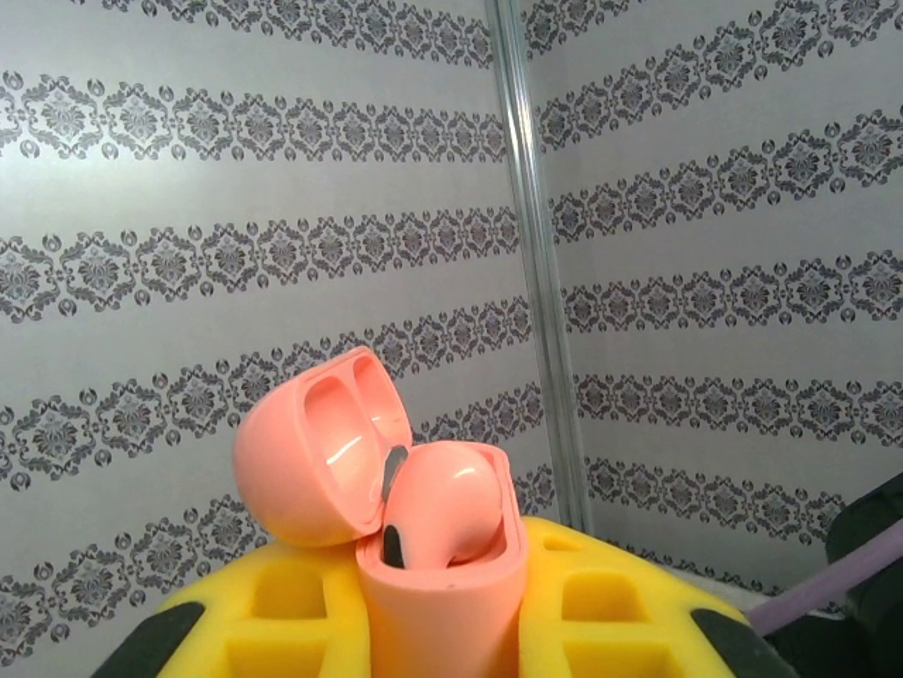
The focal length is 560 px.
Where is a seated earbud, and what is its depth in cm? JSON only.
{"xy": [443, 504], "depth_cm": 6.7}
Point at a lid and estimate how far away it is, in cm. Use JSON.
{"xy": [315, 444], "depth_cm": 6.2}
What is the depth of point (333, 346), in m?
0.64
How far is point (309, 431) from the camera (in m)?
0.06
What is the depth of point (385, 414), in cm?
10.8
